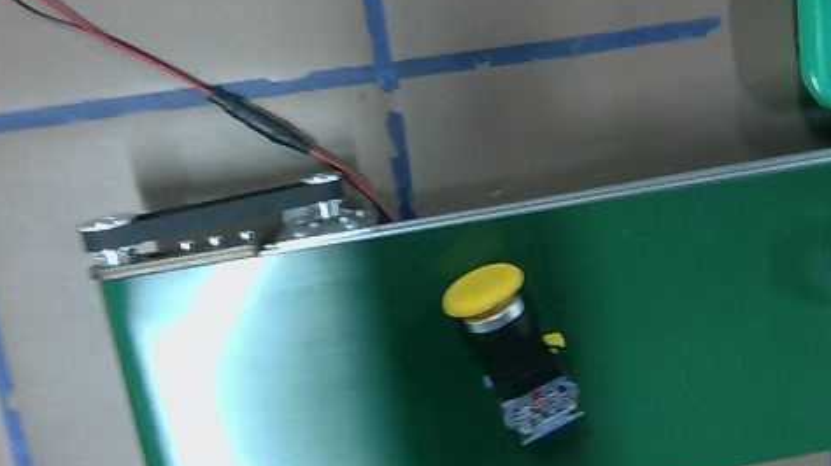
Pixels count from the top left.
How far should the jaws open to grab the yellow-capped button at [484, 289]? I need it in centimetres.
Looks like 2.2 centimetres.
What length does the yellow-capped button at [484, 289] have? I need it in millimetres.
I'd guess 41 millimetres.
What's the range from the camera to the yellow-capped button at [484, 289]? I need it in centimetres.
Close to 38.2 centimetres.
